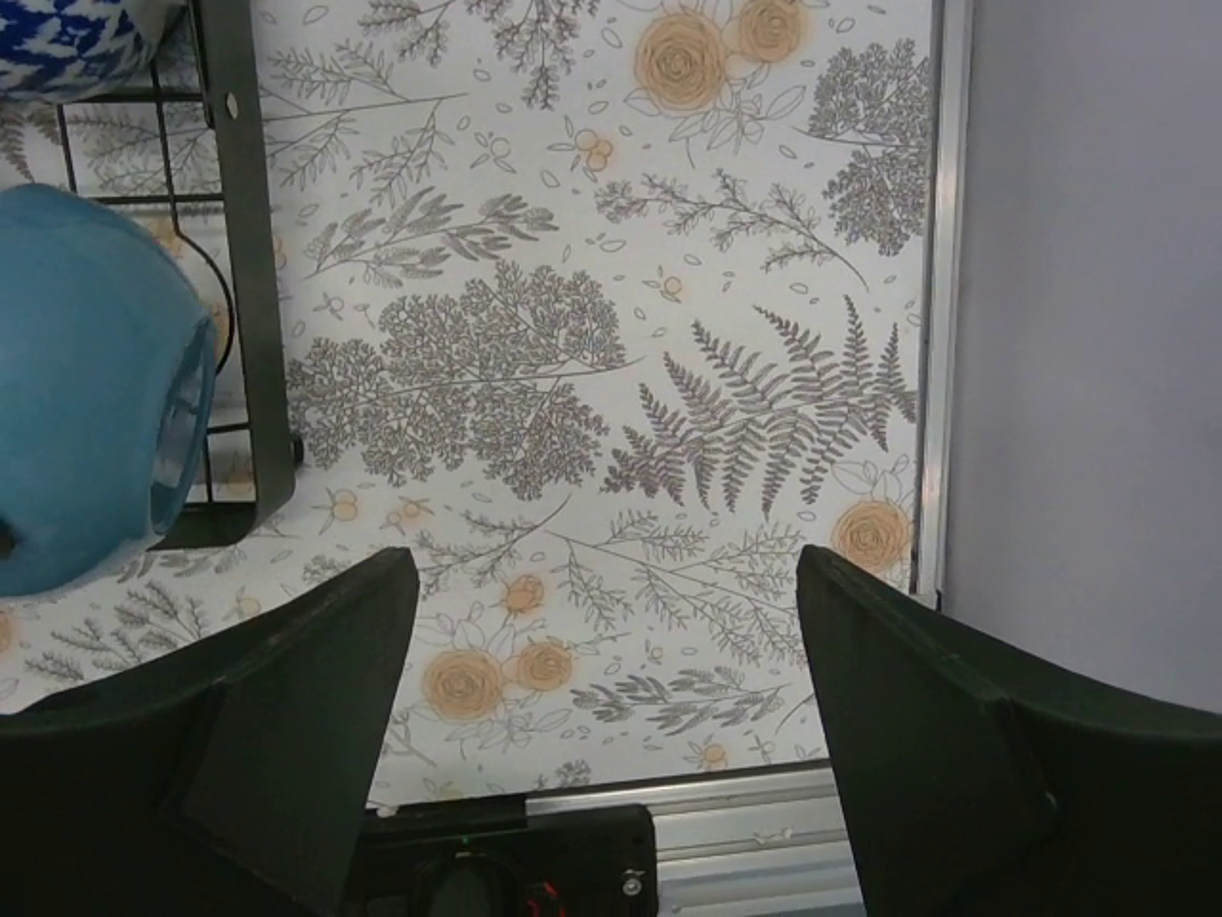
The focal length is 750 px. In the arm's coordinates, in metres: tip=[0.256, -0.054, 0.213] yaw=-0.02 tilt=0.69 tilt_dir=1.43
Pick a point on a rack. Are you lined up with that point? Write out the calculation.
Rack: at (222, 85)
Spot straight below the gripper: (565, 424)
Offset right in the picture: about -0.117 m
Offset up in the picture: about 0.125 m
Picture right, in the arm's axes = (cos(yaw), sin(yaw)) = (cos(-0.02), sin(-0.02)) = (1.000, -0.020)
Picture up, in the arm's axes = (-sin(yaw), cos(yaw)) = (0.020, 1.000)
Move = offset right * picture right + offset up * picture up = -0.117 * (1.000, -0.020) + 0.125 * (0.020, 1.000) = (-0.115, 0.127) m
Goal = tip + move = (0.256, -0.054) + (-0.115, 0.127) = (0.141, 0.073) m
Length of the move = sqrt((-0.115)^2 + 0.127^2) = 0.171 m
Lined up (within 0.02 m)? 0.171 >= 0.02, so no
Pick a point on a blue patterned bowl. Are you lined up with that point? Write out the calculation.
Blue patterned bowl: at (65, 48)
Spot straight below the gripper: (565, 424)
Offset right in the picture: about -0.153 m
Offset up in the picture: about 0.127 m
Picture right, in the arm's axes = (cos(yaw), sin(yaw)) = (cos(-0.02), sin(-0.02)) = (1.000, -0.020)
Picture up, in the arm's axes = (-sin(yaw), cos(yaw)) = (0.020, 1.000)
Move = offset right * picture right + offset up * picture up = -0.153 * (1.000, -0.020) + 0.127 * (0.020, 1.000) = (-0.150, 0.130) m
Goal = tip + move = (0.256, -0.054) + (-0.150, 0.130) = (0.106, 0.076) m
Length of the move = sqrt((-0.150)^2 + 0.130^2) = 0.198 m
Lined up (within 0.02 m)? 0.198 >= 0.02, so no
